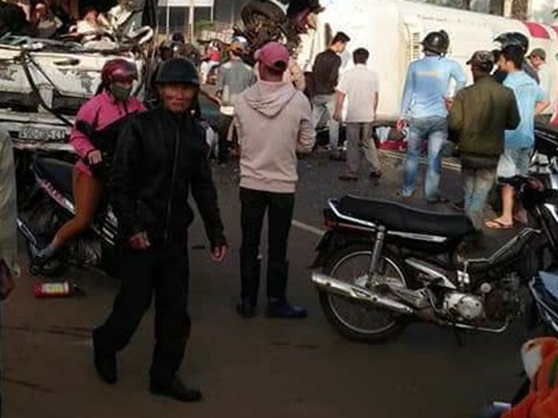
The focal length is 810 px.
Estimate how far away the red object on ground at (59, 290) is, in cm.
582.4
